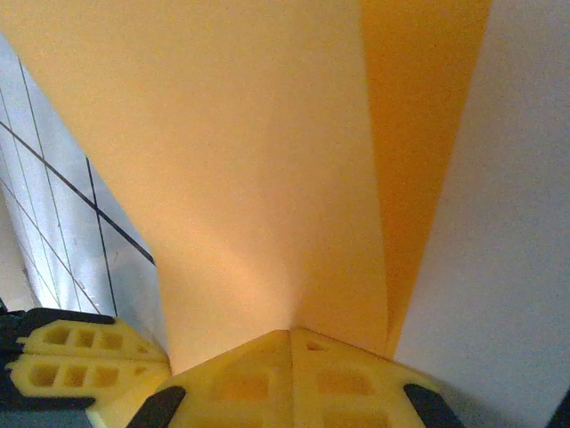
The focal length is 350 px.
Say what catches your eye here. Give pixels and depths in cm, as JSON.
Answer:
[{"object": "darker strip", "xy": [419, 134], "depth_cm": 5.3}]

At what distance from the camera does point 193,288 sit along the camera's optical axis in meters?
0.127

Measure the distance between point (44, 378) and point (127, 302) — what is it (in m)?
0.056

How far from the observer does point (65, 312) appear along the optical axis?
0.174m

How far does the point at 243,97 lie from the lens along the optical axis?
76 mm

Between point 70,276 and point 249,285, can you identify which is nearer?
point 249,285

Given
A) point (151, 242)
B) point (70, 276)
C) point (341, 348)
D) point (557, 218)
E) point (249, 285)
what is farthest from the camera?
point (70, 276)

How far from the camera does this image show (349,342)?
77mm

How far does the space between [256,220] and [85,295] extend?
25.2 centimetres

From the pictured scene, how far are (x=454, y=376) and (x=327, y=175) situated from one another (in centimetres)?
4.3

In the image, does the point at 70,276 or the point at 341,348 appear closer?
the point at 341,348

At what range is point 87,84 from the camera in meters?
0.144

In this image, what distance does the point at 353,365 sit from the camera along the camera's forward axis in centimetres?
7.0

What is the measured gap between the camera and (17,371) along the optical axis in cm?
14.2

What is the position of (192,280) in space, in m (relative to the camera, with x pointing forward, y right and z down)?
(0.126, -0.033, 0.022)

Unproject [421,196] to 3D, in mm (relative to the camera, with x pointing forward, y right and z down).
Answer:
(56, 22, -3)

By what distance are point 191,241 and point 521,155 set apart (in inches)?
3.80

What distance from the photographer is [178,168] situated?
0.107 m
